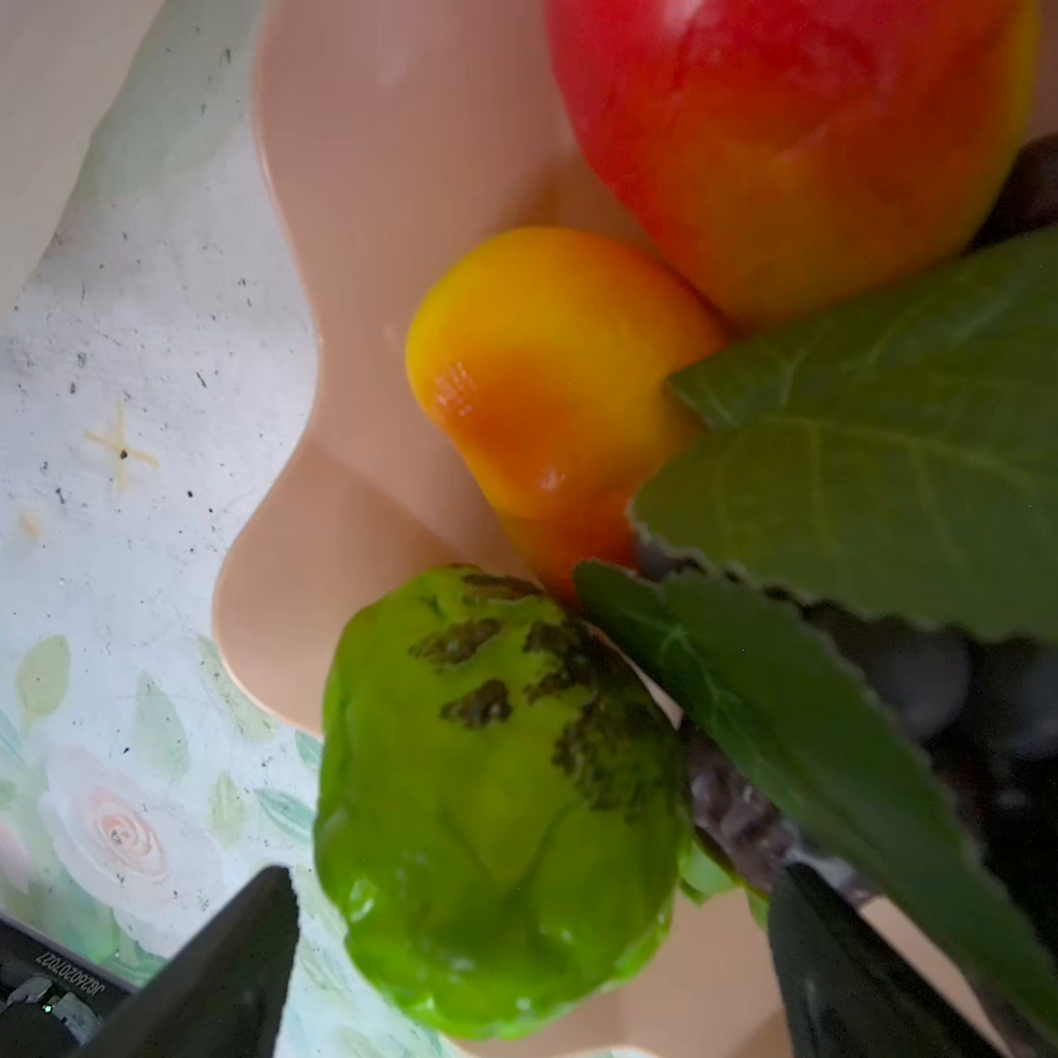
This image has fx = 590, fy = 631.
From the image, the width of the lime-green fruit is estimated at 5.3 cm.
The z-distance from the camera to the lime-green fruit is 7.8 cm.
